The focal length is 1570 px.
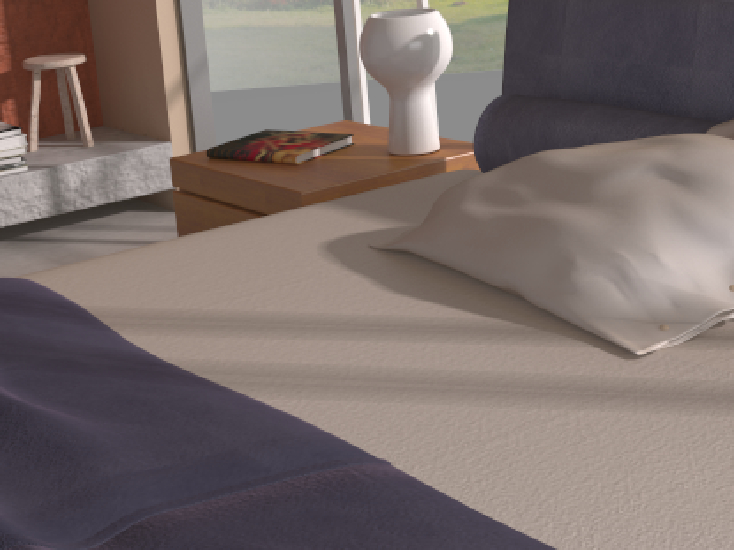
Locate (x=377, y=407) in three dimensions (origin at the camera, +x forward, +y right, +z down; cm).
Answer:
(222, 1, 18)

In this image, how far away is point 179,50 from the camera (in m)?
5.73

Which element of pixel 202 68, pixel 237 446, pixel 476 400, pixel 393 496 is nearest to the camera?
pixel 393 496

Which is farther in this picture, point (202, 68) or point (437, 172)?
point (202, 68)

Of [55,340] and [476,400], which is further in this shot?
[55,340]

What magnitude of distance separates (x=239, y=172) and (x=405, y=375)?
155 centimetres

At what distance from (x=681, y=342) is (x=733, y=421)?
0.31m

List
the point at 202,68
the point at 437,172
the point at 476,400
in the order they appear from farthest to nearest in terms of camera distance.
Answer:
1. the point at 202,68
2. the point at 437,172
3. the point at 476,400

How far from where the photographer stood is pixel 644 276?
8.12ft

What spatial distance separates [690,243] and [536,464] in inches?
25.4

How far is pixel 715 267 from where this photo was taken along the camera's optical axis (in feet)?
8.17

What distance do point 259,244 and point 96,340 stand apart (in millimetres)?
622

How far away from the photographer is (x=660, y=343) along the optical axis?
2.38 m

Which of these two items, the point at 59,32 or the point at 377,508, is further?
the point at 59,32

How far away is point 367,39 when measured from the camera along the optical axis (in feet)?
12.2

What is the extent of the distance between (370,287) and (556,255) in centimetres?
36

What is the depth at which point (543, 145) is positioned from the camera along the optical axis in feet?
10.6

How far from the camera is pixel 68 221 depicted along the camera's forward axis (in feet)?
19.2

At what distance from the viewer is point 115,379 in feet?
7.68

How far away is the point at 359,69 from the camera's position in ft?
20.4

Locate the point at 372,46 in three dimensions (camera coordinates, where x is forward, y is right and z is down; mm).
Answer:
(3719, 13, -541)

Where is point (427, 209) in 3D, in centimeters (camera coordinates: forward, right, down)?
(328, 12, -14)

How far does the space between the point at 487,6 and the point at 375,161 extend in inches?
746
